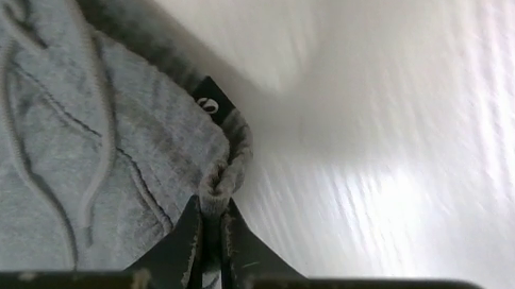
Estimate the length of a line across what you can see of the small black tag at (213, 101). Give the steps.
Real span ≈ 1.8 cm
Edge pixels: (199, 85), (227, 116)
Span in the image = √((227 − 199)² + (116 − 85)²) = 42 px
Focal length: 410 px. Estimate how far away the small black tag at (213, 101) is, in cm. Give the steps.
Distance from the camera = focal length × real span / span in the image = 410 × 1.8 / 42 = 17.6 cm
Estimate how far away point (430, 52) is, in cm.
14.6
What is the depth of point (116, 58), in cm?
19.6
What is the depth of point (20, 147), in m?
0.23
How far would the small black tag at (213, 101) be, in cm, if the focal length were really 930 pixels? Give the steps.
Distance from the camera = focal length × real span / span in the image = 930 × 1.8 / 42 = 39.9 cm
